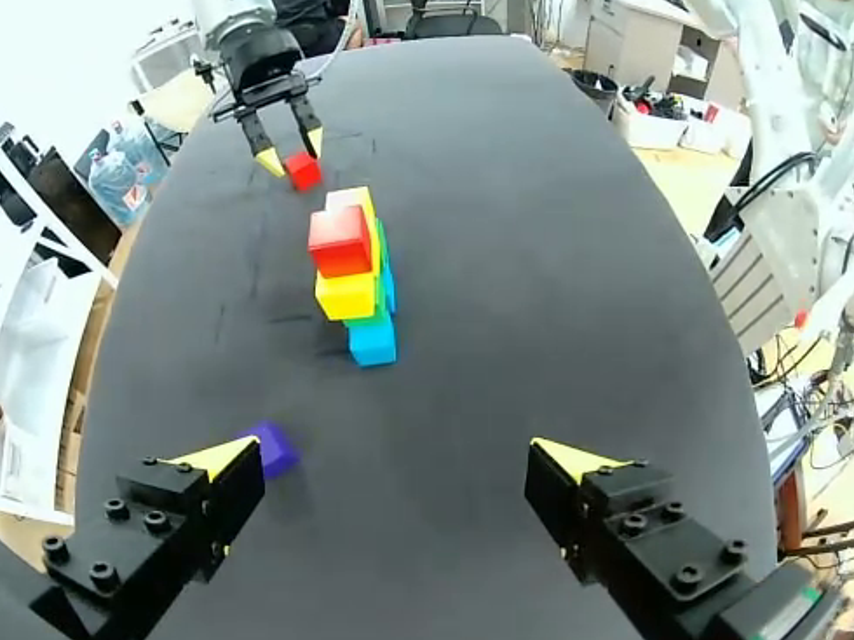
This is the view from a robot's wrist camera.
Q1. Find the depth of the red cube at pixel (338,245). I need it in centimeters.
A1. It's about 19.8 cm away.

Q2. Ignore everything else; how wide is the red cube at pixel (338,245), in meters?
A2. 0.034 m or so.

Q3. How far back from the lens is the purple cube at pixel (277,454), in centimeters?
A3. Looks like 22.9 cm.

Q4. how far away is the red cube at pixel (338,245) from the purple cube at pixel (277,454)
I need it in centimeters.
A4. Estimated: 14.7 cm.

